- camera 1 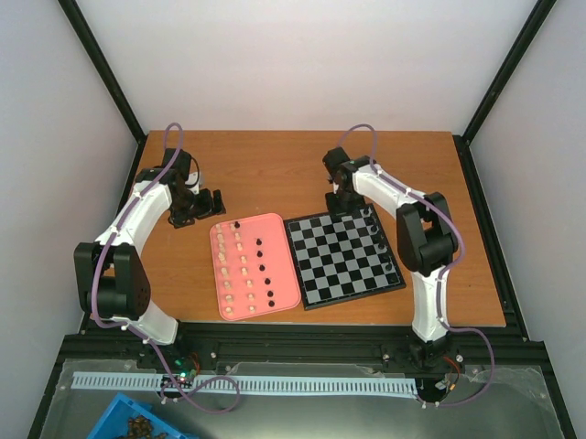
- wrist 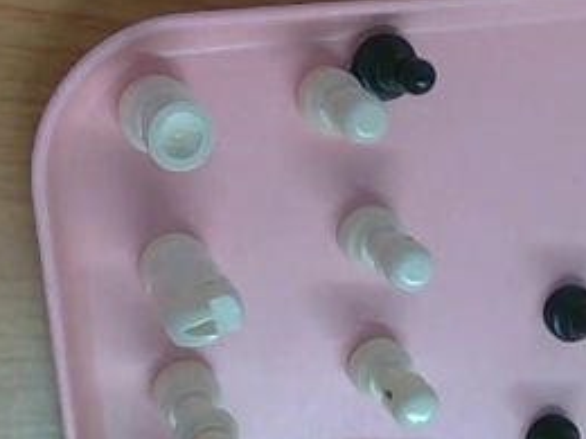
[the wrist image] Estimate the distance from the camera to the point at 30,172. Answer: I'd say 19.4 centimeters.
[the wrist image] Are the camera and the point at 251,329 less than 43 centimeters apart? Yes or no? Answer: yes
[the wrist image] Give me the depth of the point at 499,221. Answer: Maybe 23.3 centimeters.
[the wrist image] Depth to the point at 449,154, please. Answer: Around 22.3 centimeters.
